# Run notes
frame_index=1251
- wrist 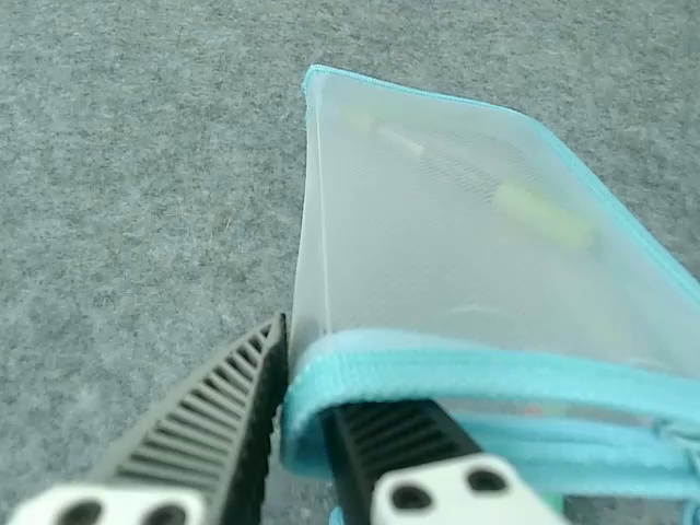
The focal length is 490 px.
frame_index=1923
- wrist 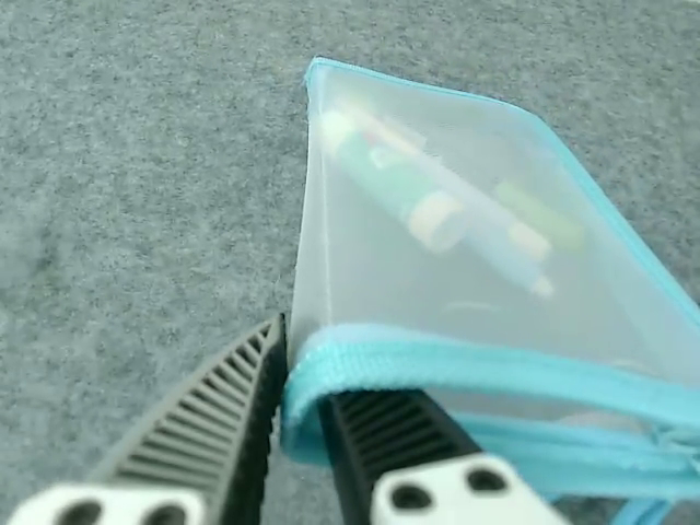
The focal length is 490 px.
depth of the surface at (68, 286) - 20.9 centimetres
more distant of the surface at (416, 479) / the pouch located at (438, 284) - the pouch located at (438, 284)
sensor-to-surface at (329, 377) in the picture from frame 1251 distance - 9.7 centimetres
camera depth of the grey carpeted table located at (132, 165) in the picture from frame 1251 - 24.1 centimetres
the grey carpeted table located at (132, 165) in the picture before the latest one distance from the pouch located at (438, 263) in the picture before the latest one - 15.4 centimetres
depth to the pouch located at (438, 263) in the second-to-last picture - 22.4 centimetres
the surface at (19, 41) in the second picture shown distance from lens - 27.0 centimetres
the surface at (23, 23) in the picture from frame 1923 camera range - 27.6 centimetres
